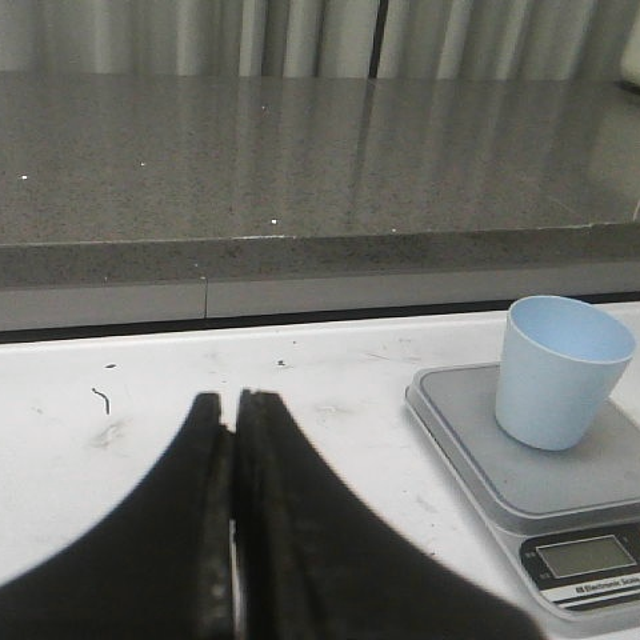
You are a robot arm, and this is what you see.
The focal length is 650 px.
Find the distance between the cup and the camera. No need to be exact.
Answer:
39 cm, roughly.
Need the cup's length. No need to be exact.
Answer:
Somewhere around 10 cm.
